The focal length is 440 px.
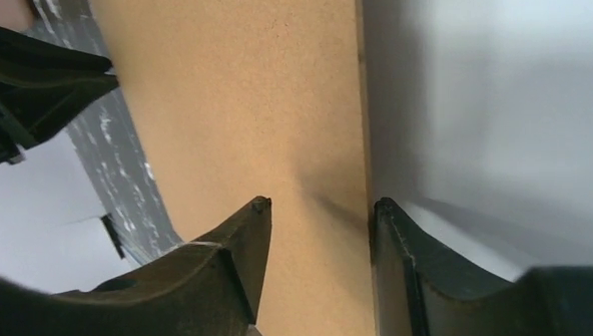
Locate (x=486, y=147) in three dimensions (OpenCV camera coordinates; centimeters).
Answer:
(5.8, -0.6, 12.7)

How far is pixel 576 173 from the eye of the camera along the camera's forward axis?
107mm

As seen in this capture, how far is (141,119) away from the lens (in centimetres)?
35.9

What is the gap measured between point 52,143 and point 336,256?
2.195ft

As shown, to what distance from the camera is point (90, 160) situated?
0.663 metres

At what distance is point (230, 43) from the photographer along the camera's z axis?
7.17 inches

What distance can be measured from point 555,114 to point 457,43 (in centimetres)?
3.3

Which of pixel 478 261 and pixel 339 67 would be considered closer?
pixel 339 67

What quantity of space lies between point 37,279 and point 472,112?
2.671 ft

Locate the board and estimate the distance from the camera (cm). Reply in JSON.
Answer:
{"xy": [237, 30], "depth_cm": 17.2}

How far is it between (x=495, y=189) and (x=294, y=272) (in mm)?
122

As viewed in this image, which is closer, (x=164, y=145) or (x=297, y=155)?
(x=297, y=155)

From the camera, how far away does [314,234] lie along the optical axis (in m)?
0.189

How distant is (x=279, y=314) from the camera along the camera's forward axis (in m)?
0.274

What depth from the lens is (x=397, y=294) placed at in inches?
3.25

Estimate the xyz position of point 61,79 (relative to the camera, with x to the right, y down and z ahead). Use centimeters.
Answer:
(-16.5, -6.3, 32.1)

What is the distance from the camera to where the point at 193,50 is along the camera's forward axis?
0.709ft

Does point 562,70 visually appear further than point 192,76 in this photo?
No
